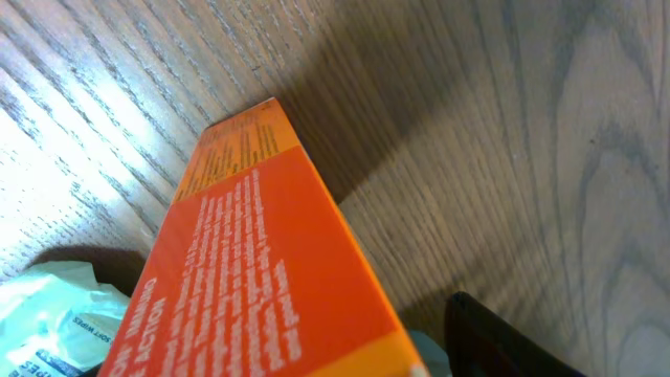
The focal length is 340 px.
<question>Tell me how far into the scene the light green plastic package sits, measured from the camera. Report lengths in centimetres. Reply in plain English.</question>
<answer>The camera is 14.7 centimeters from the light green plastic package.</answer>
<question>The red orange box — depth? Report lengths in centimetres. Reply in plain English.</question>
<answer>5.7 centimeters or so.</answer>
